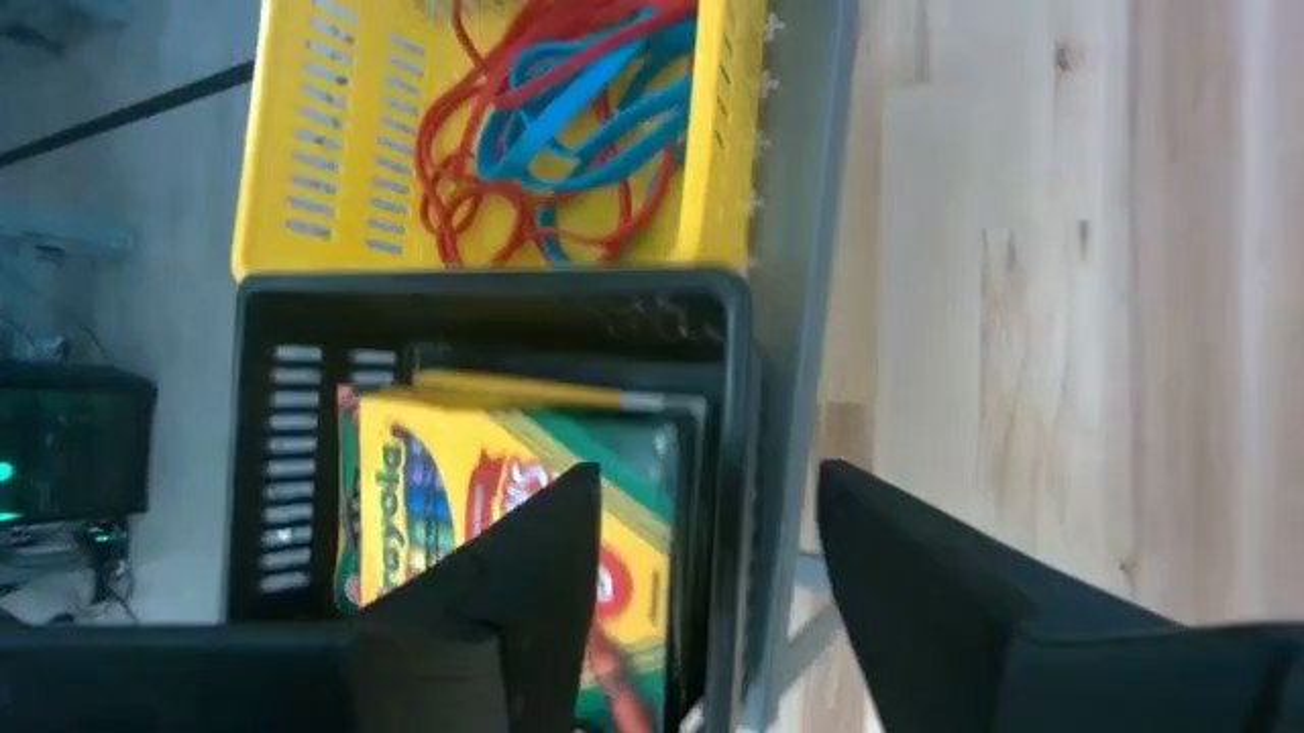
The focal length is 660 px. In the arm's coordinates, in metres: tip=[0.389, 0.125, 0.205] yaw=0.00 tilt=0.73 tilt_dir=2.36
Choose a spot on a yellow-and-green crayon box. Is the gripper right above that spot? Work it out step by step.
Yellow-and-green crayon box: pixel (459, 518)
Spot straight below the gripper: (943, 472)
Error right in the picture ~ -0.084 m
Error up in the picture ~ -0.009 m
Picture right, in the arm's axes = (cos(yaw), sin(yaw)) = (cos(0.00), sin(0.00)) = (1.000, 0.000)
Picture up, in the arm's axes = (-sin(yaw), cos(yaw)) = (0.000, 1.000)
Move = error right * picture right + error up * picture up = -0.084 * (1.000, 0.000) + (-0.009) * (0.000, 1.000) = (-0.084, -0.009) m
Target = tip + move = (0.389, 0.125) + (-0.084, -0.009) = (0.305, 0.116) m
Distance to move = sqrt((-0.084)**2 + (-0.009)**2) = 0.084 m
Lined up (within 0.02 m)? 0.084 >= 0.02, so no
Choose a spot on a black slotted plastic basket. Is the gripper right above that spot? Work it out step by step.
Black slotted plastic basket: pixel (288, 436)
Spot straight below the gripper: (943, 472)
Error right in the picture ~ -0.150 m
Error up in the picture ~ 0.013 m
Picture right, in the arm's axes = (cos(yaw), sin(yaw)) = (cos(0.00), sin(0.00)) = (1.000, 0.000)
Picture up, in the arm's axes = (-sin(yaw), cos(yaw)) = (0.000, 1.000)
Move = error right * picture right + error up * picture up = -0.150 * (1.000, 0.000) + 0.013 * (0.000, 1.000) = (-0.150, 0.013) m
Target = tip + move = (0.389, 0.125) + (-0.150, 0.013) = (0.239, 0.138) m
Distance to move = sqrt((-0.150)**2 + 0.013**2) = 0.151 m
Lined up (within 0.02 m)? 0.151 >= 0.02, so no
